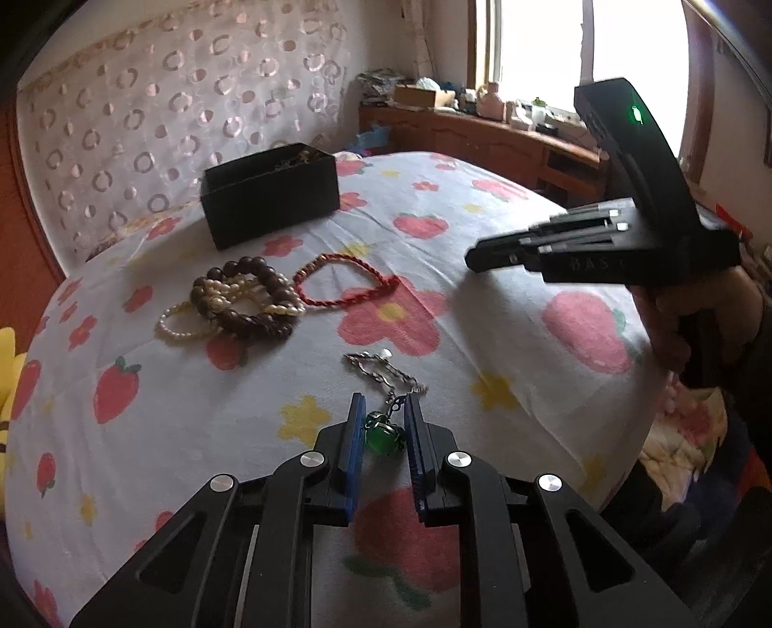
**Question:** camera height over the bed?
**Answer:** Approximately 122 mm.

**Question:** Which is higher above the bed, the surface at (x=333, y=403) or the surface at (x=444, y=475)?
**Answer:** The surface at (x=444, y=475).

